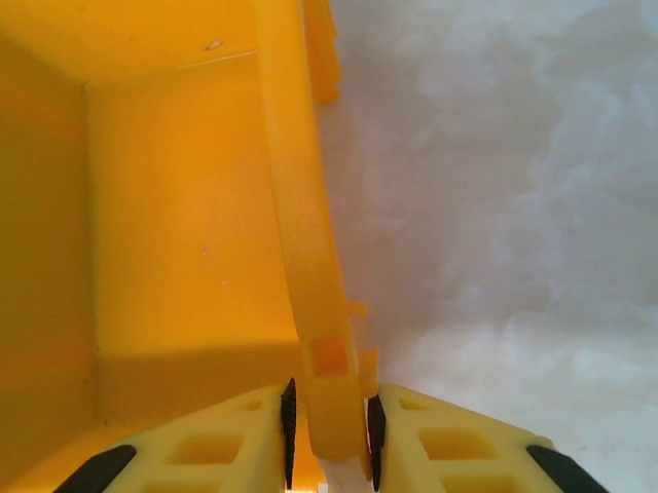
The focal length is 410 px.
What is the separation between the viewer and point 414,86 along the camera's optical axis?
6.08 inches

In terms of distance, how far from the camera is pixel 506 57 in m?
0.150

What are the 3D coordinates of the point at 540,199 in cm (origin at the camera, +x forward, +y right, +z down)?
(14.3, 7.5, -1.8)

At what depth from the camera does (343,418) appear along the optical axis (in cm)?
7.4

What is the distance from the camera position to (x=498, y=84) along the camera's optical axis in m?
0.149

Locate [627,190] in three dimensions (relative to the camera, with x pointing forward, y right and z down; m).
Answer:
(0.139, 0.104, -0.021)

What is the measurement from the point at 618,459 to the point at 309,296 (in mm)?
131

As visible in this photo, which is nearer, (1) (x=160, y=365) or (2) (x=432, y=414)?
(2) (x=432, y=414)

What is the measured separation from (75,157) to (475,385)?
180 mm

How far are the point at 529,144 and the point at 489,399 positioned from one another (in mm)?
92

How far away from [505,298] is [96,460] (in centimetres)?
12.8

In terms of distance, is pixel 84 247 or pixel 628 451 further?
pixel 84 247

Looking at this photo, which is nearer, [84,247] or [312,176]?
[312,176]

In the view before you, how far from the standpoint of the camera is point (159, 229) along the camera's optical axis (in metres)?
0.168

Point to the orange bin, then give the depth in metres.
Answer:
(298, 236), 0.072 metres

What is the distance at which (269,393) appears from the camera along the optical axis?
0.083 metres

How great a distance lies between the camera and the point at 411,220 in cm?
15.0

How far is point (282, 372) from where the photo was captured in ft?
0.501
